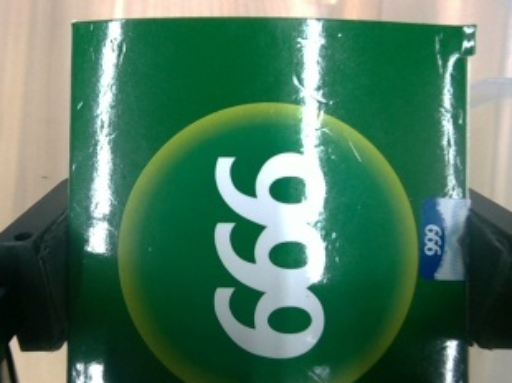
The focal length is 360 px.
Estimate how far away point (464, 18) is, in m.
0.175
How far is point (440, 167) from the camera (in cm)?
7.4
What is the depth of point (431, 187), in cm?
7.4
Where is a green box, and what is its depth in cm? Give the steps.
Pixel: (268, 187)
Endpoints: (70, 206), (466, 206)
Apparent span = 466 - 70 = 396 px
True span ≈ 8.3 cm
Depth = focal length * true span / apparent span = 360 * 8.3 / 396 = 7.5 cm
